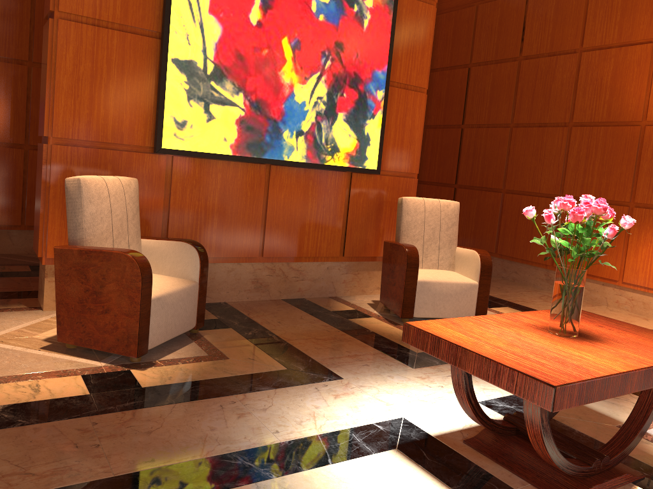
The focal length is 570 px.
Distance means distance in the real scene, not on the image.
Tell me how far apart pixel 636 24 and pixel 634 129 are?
41.3 inches

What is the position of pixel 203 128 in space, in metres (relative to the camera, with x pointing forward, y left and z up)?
(4.13, 0.90, 0.68)

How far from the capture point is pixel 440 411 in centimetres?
279

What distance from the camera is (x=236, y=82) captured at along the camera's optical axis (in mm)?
4223

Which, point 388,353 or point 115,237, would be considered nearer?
point 115,237

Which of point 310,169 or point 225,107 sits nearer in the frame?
point 225,107

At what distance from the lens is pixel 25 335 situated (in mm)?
3297

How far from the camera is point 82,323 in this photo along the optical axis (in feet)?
10.1

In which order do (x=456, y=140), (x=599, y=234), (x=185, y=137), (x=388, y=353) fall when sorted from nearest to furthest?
1. (x=599, y=234)
2. (x=388, y=353)
3. (x=185, y=137)
4. (x=456, y=140)

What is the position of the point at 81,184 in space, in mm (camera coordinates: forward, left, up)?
(3144, 1361, 210)

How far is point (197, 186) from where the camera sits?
167 inches

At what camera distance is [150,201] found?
4.06 m

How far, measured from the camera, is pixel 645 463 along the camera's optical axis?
245 cm

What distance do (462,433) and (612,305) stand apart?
13.0ft

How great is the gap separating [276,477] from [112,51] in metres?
2.99

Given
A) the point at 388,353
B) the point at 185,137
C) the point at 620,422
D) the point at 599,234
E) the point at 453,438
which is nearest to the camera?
the point at 599,234

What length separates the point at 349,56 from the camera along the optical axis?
15.5 ft

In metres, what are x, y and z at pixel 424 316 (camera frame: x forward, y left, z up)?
(4.40, -0.76, -0.73)

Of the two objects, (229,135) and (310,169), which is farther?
(310,169)

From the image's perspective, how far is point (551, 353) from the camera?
2.10m

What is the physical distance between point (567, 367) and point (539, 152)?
502cm

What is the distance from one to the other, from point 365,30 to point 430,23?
0.80m

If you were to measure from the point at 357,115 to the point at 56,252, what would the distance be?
2.70 metres
